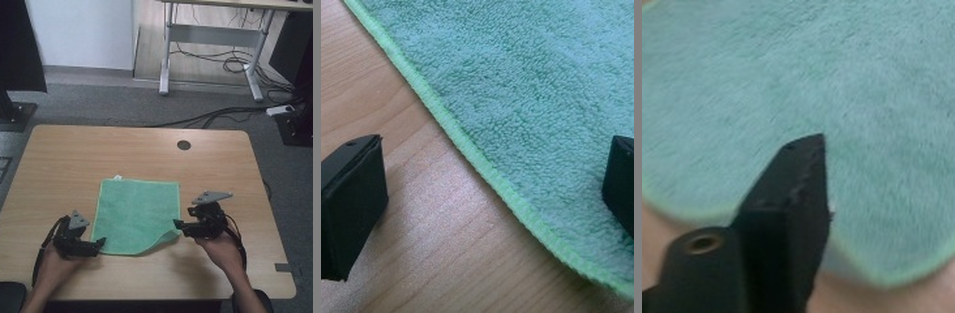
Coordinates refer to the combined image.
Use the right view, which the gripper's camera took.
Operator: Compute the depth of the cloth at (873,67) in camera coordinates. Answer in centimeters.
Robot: 22.4 centimeters.
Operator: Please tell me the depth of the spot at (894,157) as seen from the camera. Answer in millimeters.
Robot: 197 millimeters.
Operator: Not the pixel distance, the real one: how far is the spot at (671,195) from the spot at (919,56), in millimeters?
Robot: 146 millimeters.
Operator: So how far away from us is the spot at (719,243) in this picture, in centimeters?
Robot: 7.3 centimeters.
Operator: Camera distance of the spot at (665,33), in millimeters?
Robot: 281 millimeters.
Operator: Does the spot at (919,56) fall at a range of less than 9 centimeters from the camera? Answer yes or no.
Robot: No.
